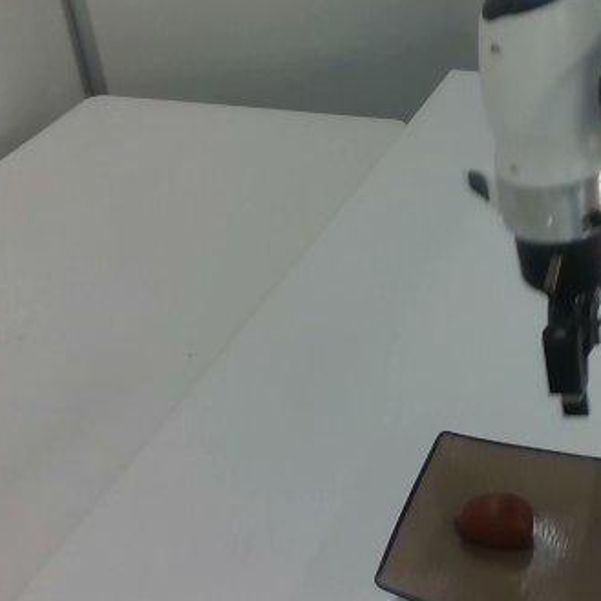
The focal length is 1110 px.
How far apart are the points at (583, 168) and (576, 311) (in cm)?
12.5
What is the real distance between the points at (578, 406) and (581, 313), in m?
0.078
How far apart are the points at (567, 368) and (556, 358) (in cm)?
1.1
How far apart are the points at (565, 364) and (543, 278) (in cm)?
6.7
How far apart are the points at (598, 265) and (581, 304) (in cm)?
4.2
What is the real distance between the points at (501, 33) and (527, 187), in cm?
11.1
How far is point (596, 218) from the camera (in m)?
0.789
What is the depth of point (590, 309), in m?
0.867
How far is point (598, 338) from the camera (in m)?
0.967
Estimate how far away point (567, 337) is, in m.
0.831
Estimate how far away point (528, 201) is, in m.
0.788
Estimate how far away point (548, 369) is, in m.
0.850
